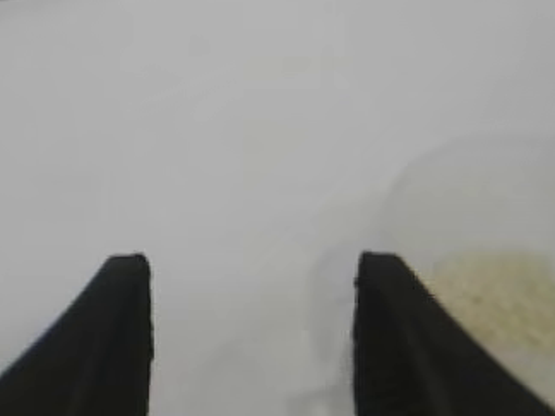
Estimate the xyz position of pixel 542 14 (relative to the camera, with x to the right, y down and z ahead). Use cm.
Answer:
(12.1, -8.9, 40.3)

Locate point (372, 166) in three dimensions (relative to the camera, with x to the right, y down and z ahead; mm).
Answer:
(36, -16, 338)

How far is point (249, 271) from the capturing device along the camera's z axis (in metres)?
0.307

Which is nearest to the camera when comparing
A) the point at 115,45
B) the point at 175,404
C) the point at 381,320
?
the point at 381,320

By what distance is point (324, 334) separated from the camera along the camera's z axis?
0.286 meters

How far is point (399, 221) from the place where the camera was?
1.040ft

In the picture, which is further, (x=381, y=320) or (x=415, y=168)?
(x=415, y=168)

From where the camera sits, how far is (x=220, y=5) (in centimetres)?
42.4

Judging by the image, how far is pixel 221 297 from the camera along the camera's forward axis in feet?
0.986

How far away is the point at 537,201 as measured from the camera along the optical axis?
31.8cm

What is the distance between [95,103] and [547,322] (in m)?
0.206

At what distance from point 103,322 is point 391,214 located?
22.9cm

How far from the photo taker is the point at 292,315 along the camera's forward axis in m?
0.293

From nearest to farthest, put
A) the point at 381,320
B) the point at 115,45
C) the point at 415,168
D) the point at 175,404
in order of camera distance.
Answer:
the point at 381,320 < the point at 175,404 < the point at 415,168 < the point at 115,45

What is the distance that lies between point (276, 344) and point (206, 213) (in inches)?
2.55

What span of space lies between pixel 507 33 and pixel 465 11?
0.084ft

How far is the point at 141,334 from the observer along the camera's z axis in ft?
0.363

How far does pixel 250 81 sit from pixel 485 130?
0.334ft

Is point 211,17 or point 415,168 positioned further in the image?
point 211,17

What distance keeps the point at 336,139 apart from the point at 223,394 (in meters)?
0.120

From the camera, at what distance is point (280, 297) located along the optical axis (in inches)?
11.76

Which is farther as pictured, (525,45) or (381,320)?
(525,45)

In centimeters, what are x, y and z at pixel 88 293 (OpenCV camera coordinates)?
(-2.3, 1.0, 10.7)
